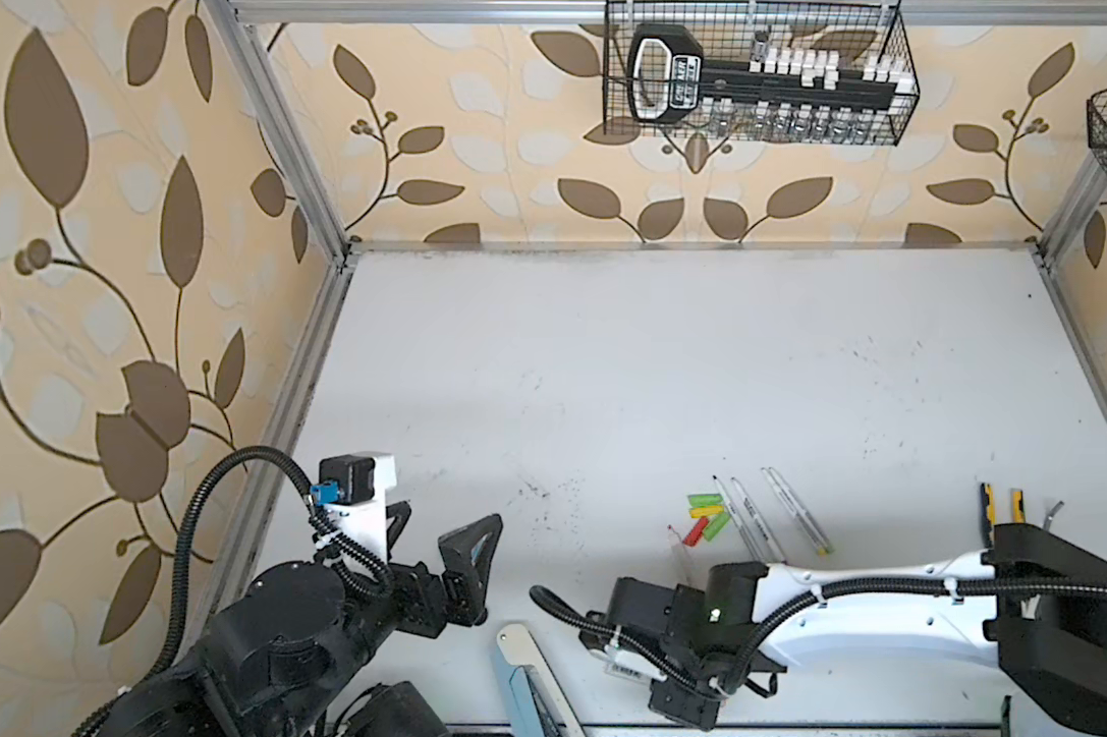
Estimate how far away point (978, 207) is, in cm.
120.9
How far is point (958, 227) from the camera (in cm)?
125.5
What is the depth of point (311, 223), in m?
1.23
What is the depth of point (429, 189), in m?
1.20
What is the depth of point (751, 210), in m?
1.23
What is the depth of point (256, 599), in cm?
44.0
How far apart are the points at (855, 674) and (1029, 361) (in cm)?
53.7
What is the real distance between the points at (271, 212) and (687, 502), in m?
0.74
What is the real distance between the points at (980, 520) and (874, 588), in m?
0.49
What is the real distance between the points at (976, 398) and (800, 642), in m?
0.63
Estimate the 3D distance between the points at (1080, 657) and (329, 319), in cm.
108.9
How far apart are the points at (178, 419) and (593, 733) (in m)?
0.61
